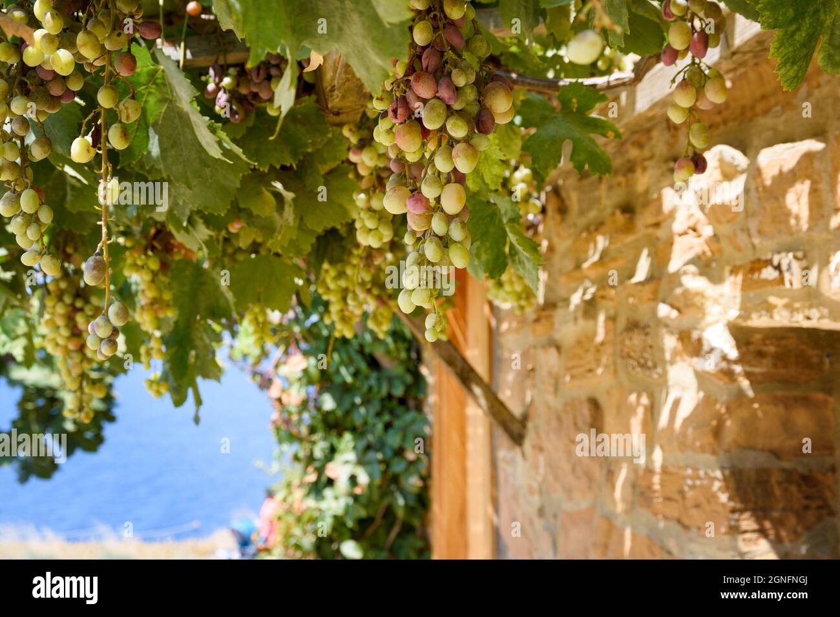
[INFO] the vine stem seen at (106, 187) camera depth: 38.1 inches
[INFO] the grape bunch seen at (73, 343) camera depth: 55.9 inches
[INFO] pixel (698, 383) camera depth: 55.2 inches
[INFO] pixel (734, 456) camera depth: 53.7 inches
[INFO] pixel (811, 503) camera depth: 53.6 inches
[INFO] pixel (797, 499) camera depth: 53.5 inches
